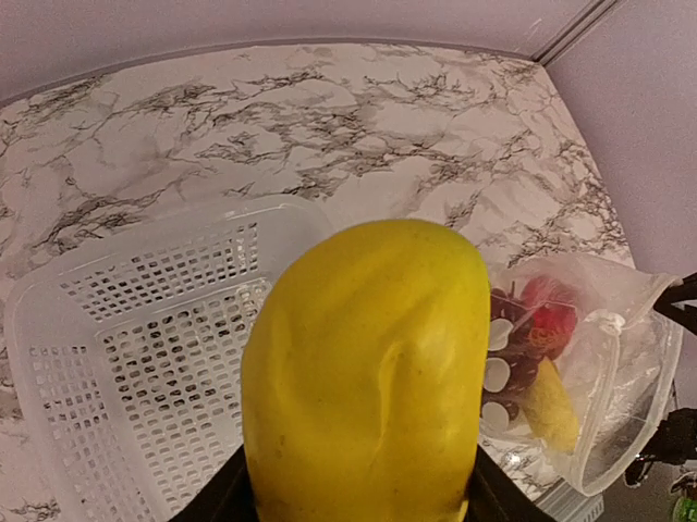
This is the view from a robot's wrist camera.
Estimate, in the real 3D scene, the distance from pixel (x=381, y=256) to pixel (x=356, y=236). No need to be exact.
7 mm.

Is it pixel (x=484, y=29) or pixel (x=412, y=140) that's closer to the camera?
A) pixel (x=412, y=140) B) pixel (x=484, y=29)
A) pixel (x=412, y=140)

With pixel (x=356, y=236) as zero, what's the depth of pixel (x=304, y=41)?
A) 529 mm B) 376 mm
B) 376 mm

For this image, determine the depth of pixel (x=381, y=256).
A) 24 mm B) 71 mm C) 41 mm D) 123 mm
B) 71 mm

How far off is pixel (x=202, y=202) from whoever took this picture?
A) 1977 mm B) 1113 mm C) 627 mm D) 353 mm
D) 353 mm

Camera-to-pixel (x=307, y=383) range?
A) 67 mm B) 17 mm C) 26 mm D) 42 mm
A) 67 mm

